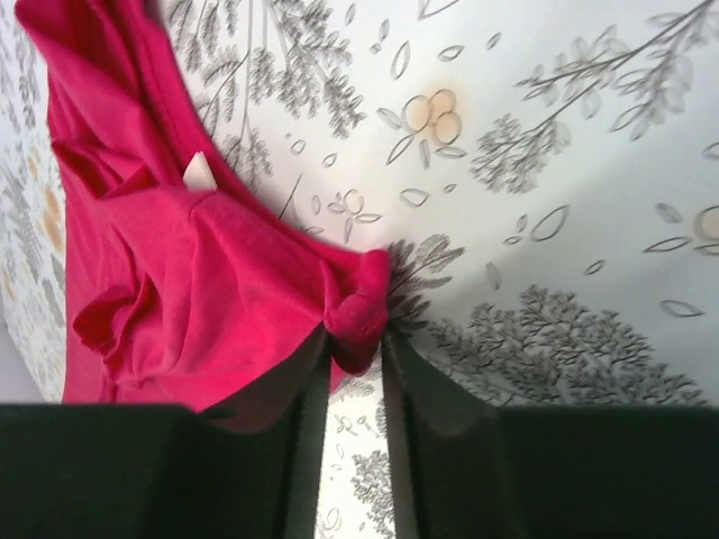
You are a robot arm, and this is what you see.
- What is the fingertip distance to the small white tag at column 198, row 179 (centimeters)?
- About 9.3 cm.
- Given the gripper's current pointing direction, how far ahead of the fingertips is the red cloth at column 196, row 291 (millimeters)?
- That'd be 29 mm.
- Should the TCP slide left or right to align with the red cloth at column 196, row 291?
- I'm going with left.
